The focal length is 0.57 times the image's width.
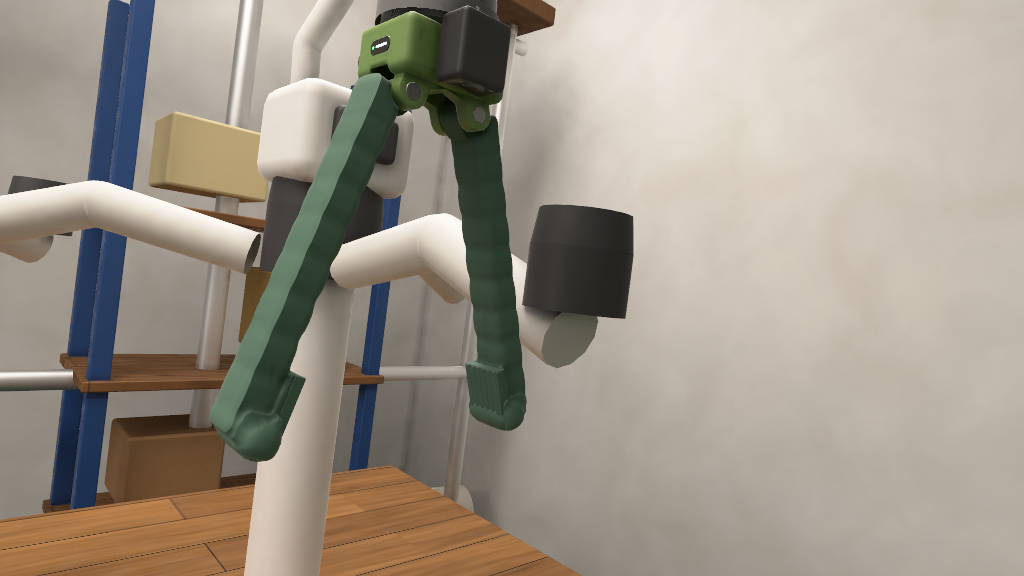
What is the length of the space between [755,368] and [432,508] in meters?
1.323

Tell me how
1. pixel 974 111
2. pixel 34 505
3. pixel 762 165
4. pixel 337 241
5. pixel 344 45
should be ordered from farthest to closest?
pixel 344 45, pixel 34 505, pixel 762 165, pixel 974 111, pixel 337 241

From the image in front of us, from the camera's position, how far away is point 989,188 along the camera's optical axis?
1.764m

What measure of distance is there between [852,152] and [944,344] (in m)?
0.688

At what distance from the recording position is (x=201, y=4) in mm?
2755

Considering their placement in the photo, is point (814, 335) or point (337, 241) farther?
point (814, 335)

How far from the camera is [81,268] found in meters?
1.864

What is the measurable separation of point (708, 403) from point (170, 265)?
2.447 meters

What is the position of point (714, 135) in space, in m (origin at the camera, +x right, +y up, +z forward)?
(0.817, 0.615, 2.419)

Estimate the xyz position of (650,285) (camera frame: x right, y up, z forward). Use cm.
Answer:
(59.5, 1.1, 257.8)

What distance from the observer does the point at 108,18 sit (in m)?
1.856

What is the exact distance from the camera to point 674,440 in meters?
2.435

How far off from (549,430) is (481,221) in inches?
105.14

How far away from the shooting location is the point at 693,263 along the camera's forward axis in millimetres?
2439

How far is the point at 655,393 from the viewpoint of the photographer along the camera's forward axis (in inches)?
99.08

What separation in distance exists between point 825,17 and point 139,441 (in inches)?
104.83

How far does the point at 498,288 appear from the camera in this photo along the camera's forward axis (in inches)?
14.73

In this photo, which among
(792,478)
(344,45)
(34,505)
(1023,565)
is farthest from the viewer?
(344,45)

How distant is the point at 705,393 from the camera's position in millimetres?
2355

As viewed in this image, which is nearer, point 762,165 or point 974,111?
point 974,111

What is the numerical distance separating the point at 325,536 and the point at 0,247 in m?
0.822

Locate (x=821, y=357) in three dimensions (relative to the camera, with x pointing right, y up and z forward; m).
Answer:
(1.062, -0.238, 2.059)

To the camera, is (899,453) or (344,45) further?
(344,45)
